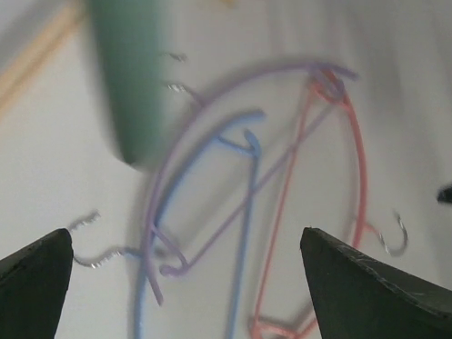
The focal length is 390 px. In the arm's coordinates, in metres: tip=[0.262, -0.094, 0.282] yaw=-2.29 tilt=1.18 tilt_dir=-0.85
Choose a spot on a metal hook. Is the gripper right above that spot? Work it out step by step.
Metal hook: at (117, 251)
Spot straight below the gripper: (110, 276)
Gap right in the image ≈ 0.006 m
Gap up in the image ≈ 0.027 m
Image right, in the arm's axes = (cos(yaw), sin(yaw)) = (cos(-2.29), sin(-2.29)) = (-0.659, -0.752)
Image up, in the arm's axes = (-sin(yaw), cos(yaw)) = (0.752, -0.659)
Move = gap right * image right + gap up * image up = 0.006 * (-0.659, -0.752) + 0.027 * (0.752, -0.659) = (0.016, -0.022) m
Target = tip + move = (0.262, -0.094) + (0.016, -0.022) = (0.278, -0.116) m
Length of the move = sqrt(0.016^2 + (-0.022)^2) = 0.027 m
Lined up (within 0.02 m)? 0.027 >= 0.02, so no
